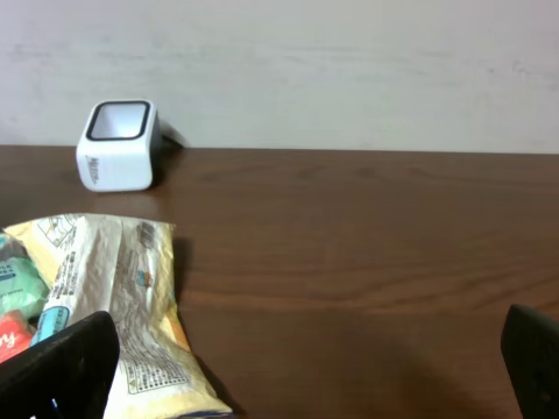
Tell me the distance from the viewpoint to point 540,349. Answer in centimetres. Leave out the unit.
7.7

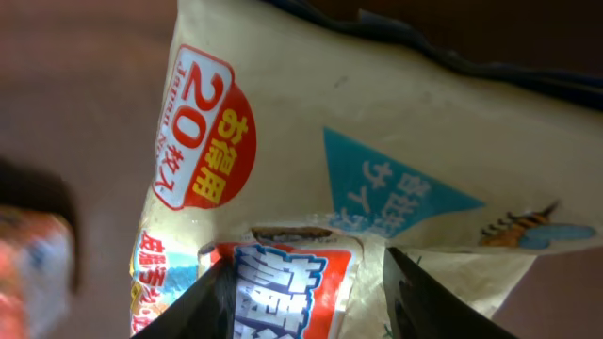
Tell me the distance from the viewpoint to point 30,95. Answer in centimetres. Leave out the unit.
11.8

